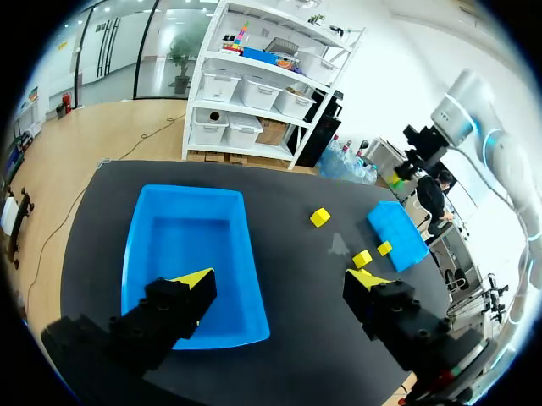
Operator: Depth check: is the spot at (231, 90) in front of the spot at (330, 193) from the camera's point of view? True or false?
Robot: false
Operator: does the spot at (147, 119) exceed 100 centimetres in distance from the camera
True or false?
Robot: true
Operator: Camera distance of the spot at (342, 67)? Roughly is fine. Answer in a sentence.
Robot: Its depth is about 110 centimetres.
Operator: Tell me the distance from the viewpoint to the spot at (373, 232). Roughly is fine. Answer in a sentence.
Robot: It's 50 centimetres away.
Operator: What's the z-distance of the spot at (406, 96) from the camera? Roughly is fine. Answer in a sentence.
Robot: Its depth is about 188 centimetres.
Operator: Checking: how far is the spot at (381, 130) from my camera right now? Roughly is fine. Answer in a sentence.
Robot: Its depth is about 233 centimetres.
